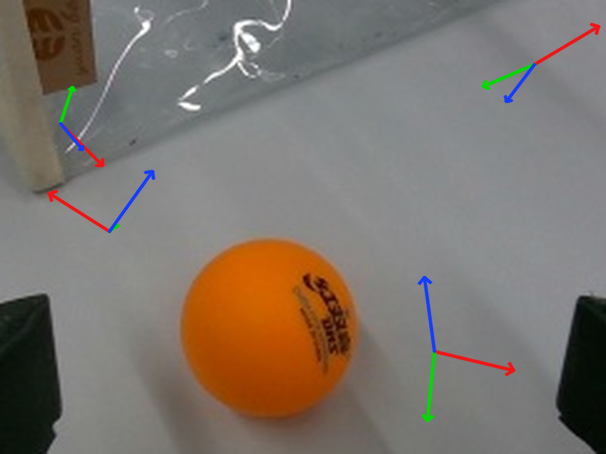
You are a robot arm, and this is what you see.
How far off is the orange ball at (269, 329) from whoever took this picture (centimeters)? 10.8 centimeters
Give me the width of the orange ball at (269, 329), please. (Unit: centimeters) 3.8 centimeters
